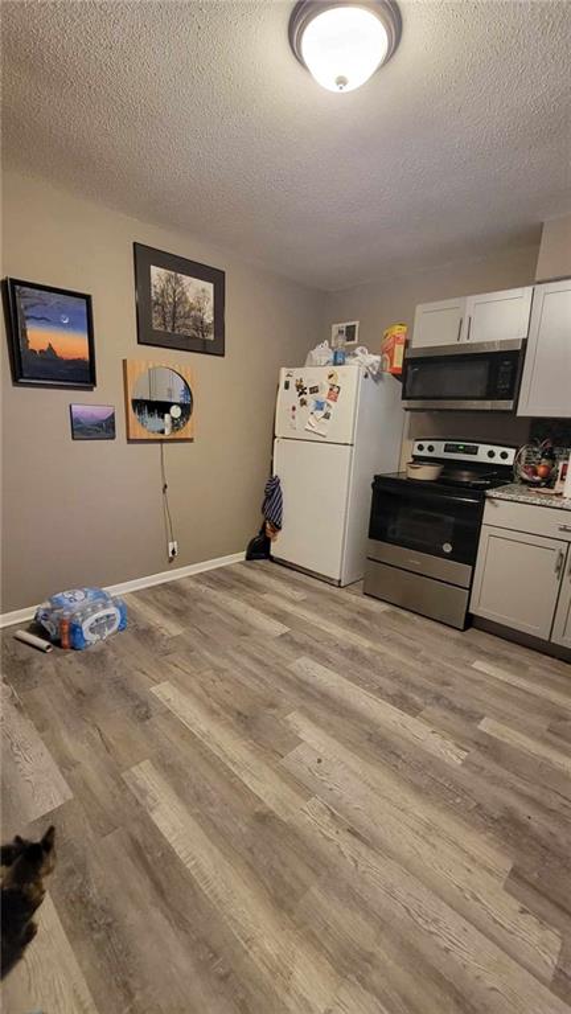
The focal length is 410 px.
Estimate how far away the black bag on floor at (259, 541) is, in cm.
367.2
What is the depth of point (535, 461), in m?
2.648
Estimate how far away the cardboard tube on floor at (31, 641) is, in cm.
221.7
